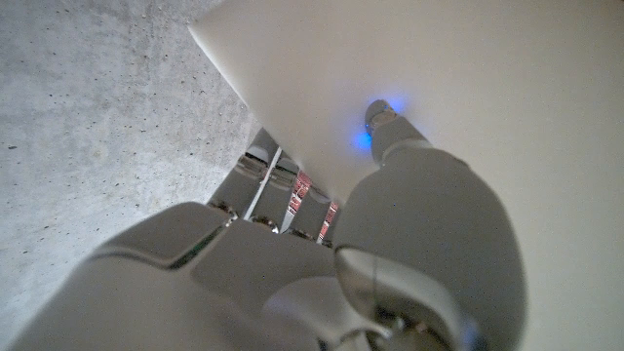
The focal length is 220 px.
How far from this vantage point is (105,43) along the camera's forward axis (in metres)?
0.390

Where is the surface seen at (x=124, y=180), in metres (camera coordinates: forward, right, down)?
(0.556, -0.492, -0.006)

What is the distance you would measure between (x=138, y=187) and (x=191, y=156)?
15.6 cm

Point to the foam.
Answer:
[458,67]

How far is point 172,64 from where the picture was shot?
48.4cm

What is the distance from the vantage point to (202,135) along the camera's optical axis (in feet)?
2.172

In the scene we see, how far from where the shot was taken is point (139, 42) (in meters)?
0.424

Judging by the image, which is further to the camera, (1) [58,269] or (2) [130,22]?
(1) [58,269]

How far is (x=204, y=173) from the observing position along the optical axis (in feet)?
2.481

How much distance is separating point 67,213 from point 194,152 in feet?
0.990

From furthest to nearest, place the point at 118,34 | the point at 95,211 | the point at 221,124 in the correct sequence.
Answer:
1. the point at 221,124
2. the point at 95,211
3. the point at 118,34

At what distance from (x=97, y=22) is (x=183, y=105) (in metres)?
0.206

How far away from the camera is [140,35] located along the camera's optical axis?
16.48 inches

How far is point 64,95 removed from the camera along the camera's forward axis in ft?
1.267

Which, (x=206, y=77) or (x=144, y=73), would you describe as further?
(x=206, y=77)

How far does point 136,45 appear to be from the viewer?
1.379 feet

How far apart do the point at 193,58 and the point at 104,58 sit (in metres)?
0.161

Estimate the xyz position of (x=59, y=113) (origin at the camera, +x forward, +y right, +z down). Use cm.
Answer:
(39.4, -46.4, -11.7)
